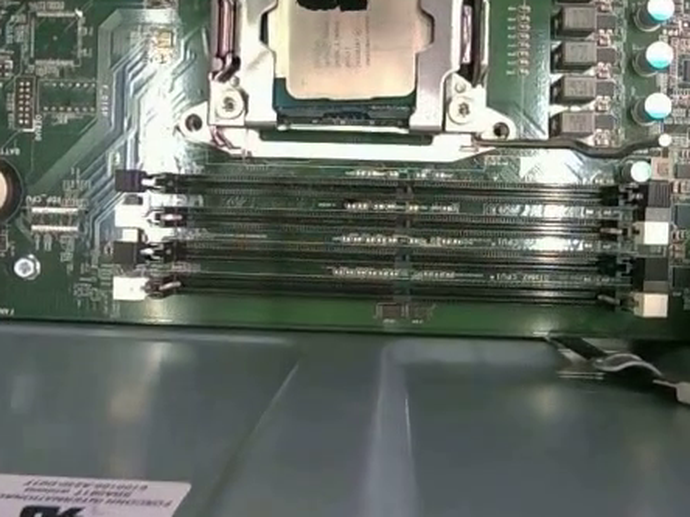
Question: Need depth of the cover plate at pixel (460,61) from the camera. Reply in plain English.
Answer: 177 millimeters.

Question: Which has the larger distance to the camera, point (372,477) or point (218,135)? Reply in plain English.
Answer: Point (218,135), by depth.

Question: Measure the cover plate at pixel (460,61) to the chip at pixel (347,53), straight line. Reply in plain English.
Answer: Around 33 millimeters.

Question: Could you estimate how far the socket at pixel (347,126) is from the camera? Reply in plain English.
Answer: The camera is 184 millimeters from the socket at pixel (347,126).

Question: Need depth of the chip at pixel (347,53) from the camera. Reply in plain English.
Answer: It's 178 millimeters away.

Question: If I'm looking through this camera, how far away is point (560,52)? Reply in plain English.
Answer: Depth: 178 millimeters.

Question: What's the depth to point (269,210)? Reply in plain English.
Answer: 190 millimeters.

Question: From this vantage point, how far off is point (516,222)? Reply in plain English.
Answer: About 184 millimeters from the camera.

